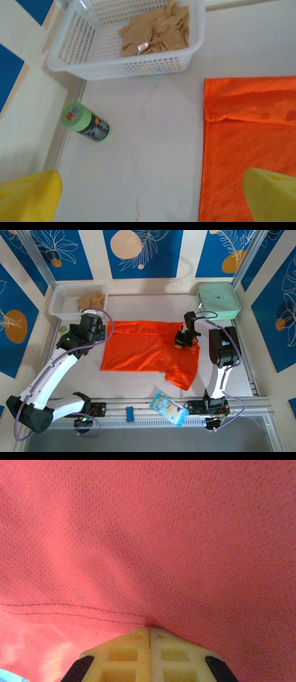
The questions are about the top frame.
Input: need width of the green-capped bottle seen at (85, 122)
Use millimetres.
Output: 45mm
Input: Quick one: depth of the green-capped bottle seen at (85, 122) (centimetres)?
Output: 33.0cm
